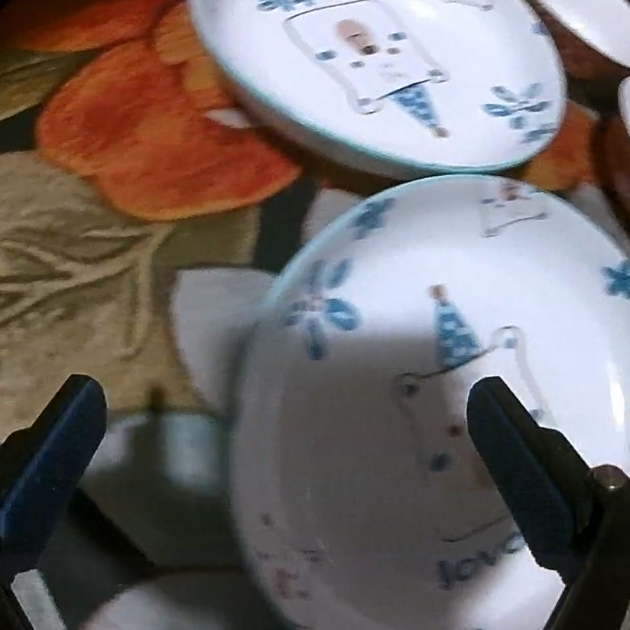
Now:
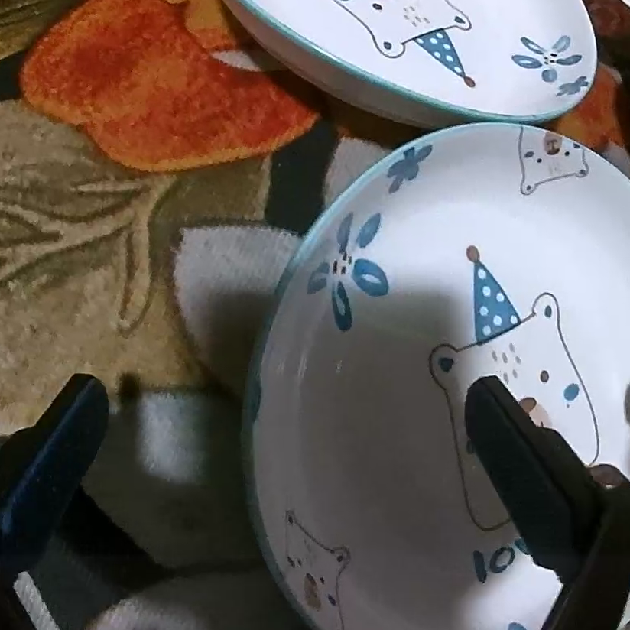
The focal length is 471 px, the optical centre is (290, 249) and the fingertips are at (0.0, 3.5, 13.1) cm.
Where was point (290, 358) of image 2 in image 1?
[267, 384]
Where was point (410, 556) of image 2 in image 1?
[376, 562]
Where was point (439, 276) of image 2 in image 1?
[405, 312]
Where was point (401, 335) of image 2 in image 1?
[369, 364]
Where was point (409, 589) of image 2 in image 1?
[375, 592]
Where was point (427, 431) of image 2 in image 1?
[392, 450]
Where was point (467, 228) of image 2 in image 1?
[433, 269]
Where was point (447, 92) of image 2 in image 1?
[414, 147]
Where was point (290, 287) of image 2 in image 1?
[266, 323]
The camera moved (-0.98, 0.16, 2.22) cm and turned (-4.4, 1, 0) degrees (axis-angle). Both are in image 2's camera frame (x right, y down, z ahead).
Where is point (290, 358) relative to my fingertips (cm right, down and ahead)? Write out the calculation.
In image 1: (267, 384)
Lens distortion: small
Corrected for the turn = (267, 384) rotated by (4.4, -1, 0) degrees = (259, 346)
Parallax in x = 259 - 290 = -31 px
Pixels from centre = 259 - 290 = -31 px
Depth = (focal length * move right - pixels from centre * move ahead) / parallax = (471 * (-0.98) - (-31) * 2.22) / (-31) = (-461.58 - (-68.82)) / (-31) = -392.76 / (-31) = 12.7 cm
Right of the camera = (x - centre x) * depth / focal length = (290 - 290) * 12.7 / 471 = 0.0 cm
Down from the camera = (y - centre y) * depth / focal length = (358 - 249) * 12.7 / 471 = 2.9 cm
From the fingertips = (right, down, depth) - fingertips = (0.0, 2.9, 12.7) - (0.0, 3.5, 13.1) = (0.0, -0.6, -0.4) cm
Would closing now pinch that exact spot? yes
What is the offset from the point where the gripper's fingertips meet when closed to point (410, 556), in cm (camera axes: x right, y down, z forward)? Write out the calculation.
In image 1: (376, 562)
Lens distortion: too large to triangulate
Depth ≈ 12.2 cm
Right of the camera ≈ 3.8 cm
Down from the camera ≈ 9.7 cm
From the fingertips = (right, down, depth) - fingertips = (3.8, 9.7, 12.2) - (0.0, 3.5, 13.1) = (3.8, 6.2, -0.9) cm
Would closing now pinch that exact spot? no
